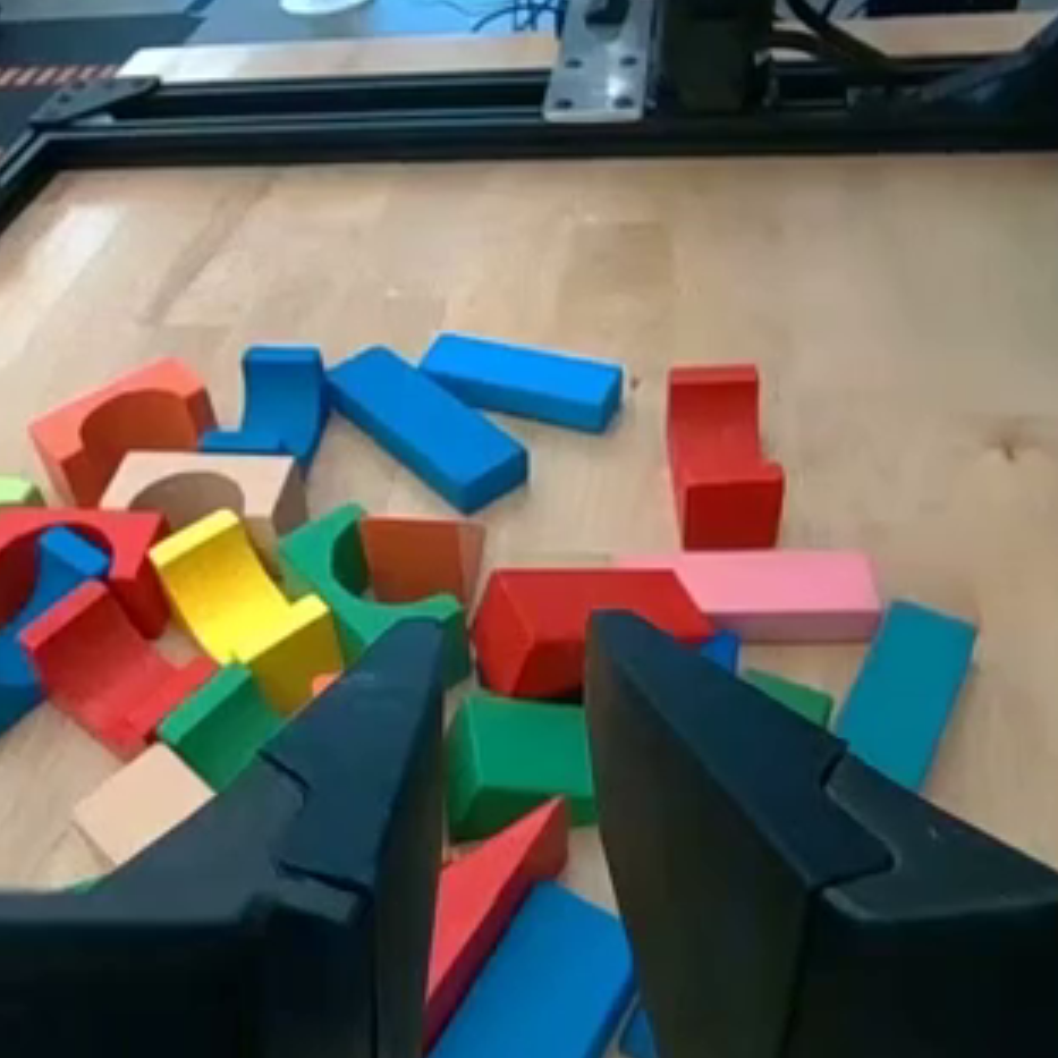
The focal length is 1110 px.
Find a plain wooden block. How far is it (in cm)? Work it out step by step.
Pixel: (154, 787)
Endpoints: (94, 838), (189, 766)
Span in pixels = sqrt((189 - 94)**2 + (838 - 766)**2) = 119 px
Actual span ~ 2.8 cm
Depth = focal length * actual span / span in pixels = 1110 * 2.8 / 119 = 26.1 cm
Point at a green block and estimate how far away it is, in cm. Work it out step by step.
Pixel: (222, 722)
Endpoints: (187, 762), (256, 692)
Span in pixels = sqrt((256 - 187)**2 + (762 - 692)**2) = 98 px
Actual span ~ 2.6 cm
Depth = focal length * actual span / span in pixels = 1110 * 2.6 / 98 = 29.4 cm
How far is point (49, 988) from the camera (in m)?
0.04
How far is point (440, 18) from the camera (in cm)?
323.3
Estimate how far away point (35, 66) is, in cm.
333.6
